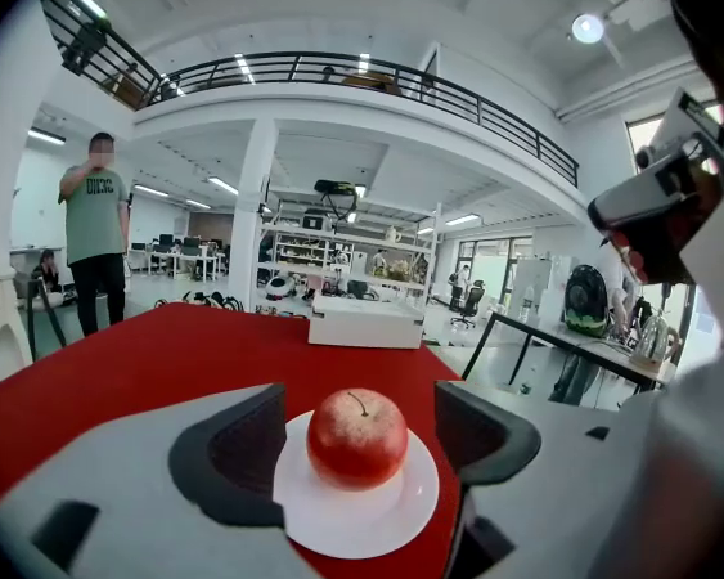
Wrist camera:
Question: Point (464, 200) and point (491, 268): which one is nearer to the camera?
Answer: point (464, 200)

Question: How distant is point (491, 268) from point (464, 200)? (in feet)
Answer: 8.7

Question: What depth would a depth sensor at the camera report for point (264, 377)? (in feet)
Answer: 0.8

